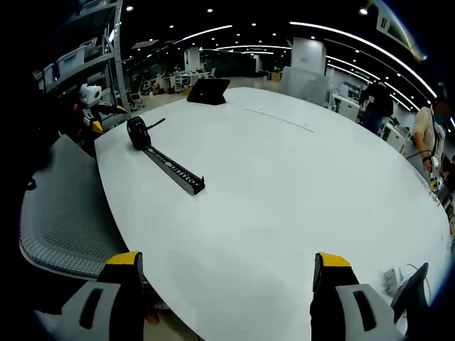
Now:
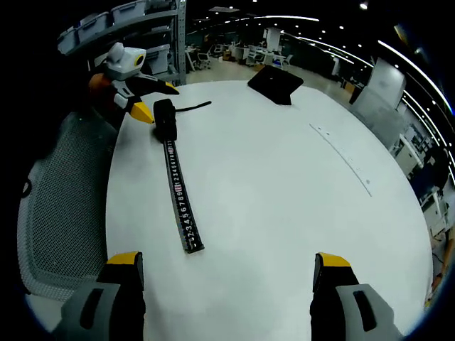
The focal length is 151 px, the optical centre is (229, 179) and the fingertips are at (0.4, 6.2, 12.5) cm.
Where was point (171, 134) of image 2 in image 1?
[146, 142]
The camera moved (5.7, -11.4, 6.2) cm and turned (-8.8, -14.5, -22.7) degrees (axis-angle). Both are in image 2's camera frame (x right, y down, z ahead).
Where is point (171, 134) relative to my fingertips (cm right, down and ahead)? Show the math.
Match in image 1: (146, 142)
Lens distortion: too large to triangulate
Depth: about 30.0 cm
Right of the camera: about -12.5 cm
Down from the camera: about -9.8 cm
From the fingertips = (right, down, depth) - fingertips = (-12.5, -9.8, 30.0) - (0.4, 6.2, 12.5) = (-12.9, -16.0, 17.5) cm
Is that point where the fingertips would close? no
